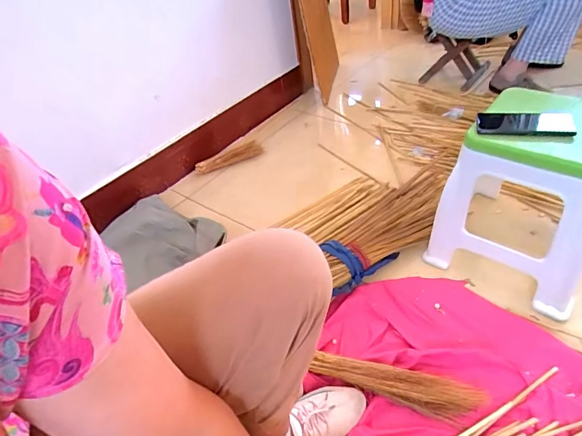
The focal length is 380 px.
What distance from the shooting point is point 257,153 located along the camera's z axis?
1.37 m

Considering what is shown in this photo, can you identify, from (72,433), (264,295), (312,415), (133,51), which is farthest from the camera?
(133,51)

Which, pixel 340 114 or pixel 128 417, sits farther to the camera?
pixel 340 114

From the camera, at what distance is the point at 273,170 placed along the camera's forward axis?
4.405ft

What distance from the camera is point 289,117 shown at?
1.57 m

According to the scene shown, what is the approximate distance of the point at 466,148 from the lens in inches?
26.90

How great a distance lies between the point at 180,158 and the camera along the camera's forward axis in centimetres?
132.0

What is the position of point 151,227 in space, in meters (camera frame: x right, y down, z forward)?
(-0.373, 0.027, 1.065)

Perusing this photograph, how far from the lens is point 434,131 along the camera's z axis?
132.5cm

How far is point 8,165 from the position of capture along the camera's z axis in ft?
0.56

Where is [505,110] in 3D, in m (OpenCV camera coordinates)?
(0.421, -0.211, 0.718)

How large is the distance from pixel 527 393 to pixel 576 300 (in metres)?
0.25

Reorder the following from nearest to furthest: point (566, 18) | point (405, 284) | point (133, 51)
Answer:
point (405, 284)
point (133, 51)
point (566, 18)

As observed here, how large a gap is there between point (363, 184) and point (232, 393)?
2.895 feet

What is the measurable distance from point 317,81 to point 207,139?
2.174 feet

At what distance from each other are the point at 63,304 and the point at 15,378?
38 millimetres

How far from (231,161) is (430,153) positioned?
26.32 inches

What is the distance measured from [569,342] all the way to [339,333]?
0.45 m

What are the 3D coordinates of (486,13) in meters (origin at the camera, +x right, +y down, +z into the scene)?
(0.690, -0.721, 1.304)

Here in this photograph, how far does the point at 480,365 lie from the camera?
678mm

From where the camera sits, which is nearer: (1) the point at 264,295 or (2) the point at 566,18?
(1) the point at 264,295

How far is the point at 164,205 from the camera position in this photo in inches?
44.26
